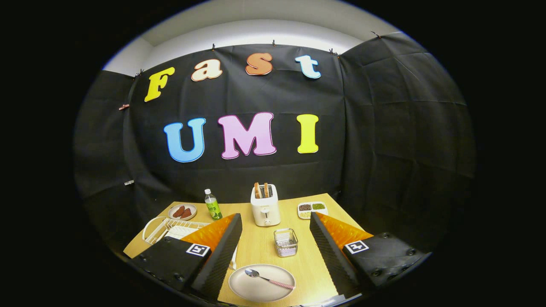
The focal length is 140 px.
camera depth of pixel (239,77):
74 cm.
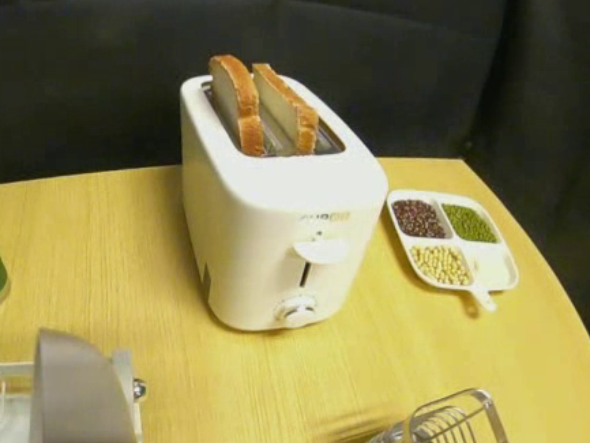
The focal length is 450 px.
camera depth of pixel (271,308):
34 cm.
